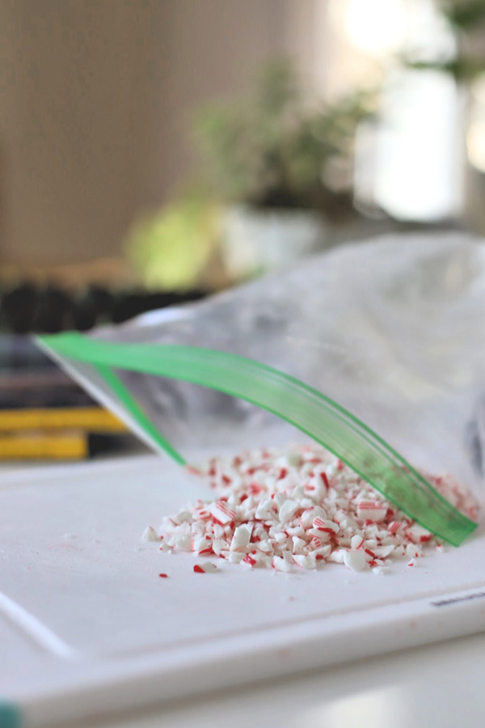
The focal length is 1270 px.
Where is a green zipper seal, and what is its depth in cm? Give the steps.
Pixel: (280, 404)
Edges: (37, 339), (474, 523)
Size in the image = sqrt((474 - 37)^2 + (523 - 339)^2) = 474 px
Actual size: about 21.1 cm
Depth = focal length * actual size / size in the image = 1270 * 21.1 / 474 = 56.5 cm
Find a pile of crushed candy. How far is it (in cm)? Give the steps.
Pixel: (298, 515)
Edges: (148, 527), (475, 518)
Size in the image = sqrt((475 - 148)^2 + (527 - 518)^2) = 327 px
Actual size: about 14.3 cm
Depth = focal length * actual size / size in the image = 1270 * 14.3 / 327 = 55.5 cm
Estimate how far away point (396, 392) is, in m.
0.629
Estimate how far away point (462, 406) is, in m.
0.622
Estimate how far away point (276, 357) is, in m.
0.659
